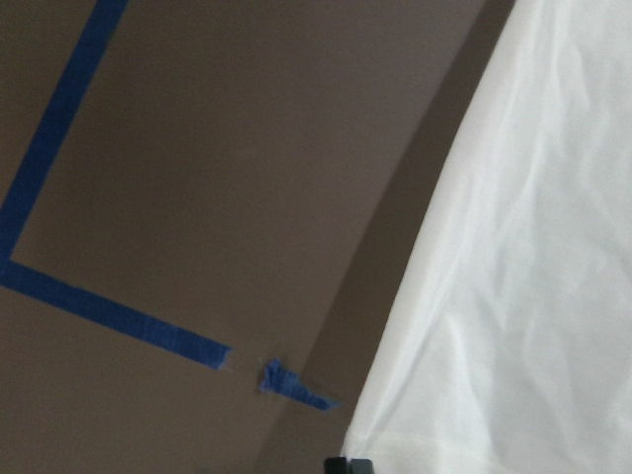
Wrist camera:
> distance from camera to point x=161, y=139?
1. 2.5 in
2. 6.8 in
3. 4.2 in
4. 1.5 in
2
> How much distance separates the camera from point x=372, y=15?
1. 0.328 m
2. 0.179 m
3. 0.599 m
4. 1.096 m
2
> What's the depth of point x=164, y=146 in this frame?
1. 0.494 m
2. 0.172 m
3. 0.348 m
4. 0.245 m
2
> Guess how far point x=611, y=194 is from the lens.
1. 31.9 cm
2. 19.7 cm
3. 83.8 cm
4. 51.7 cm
2
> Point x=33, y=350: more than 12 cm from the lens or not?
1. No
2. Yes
2
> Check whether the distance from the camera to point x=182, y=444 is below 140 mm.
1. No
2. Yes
1
